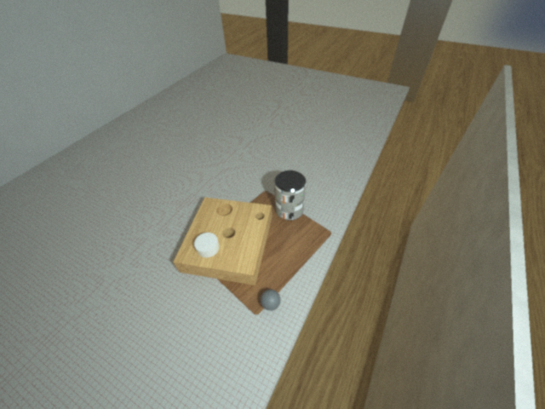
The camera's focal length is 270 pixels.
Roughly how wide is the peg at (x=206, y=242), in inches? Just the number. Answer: 1.9
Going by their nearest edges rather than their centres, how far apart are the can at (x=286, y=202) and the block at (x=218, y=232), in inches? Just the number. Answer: 0.5
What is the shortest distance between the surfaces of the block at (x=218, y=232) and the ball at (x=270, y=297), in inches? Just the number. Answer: 1.3
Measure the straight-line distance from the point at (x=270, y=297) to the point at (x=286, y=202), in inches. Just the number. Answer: 8.7
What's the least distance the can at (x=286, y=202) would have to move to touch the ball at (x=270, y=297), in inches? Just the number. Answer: 7.7
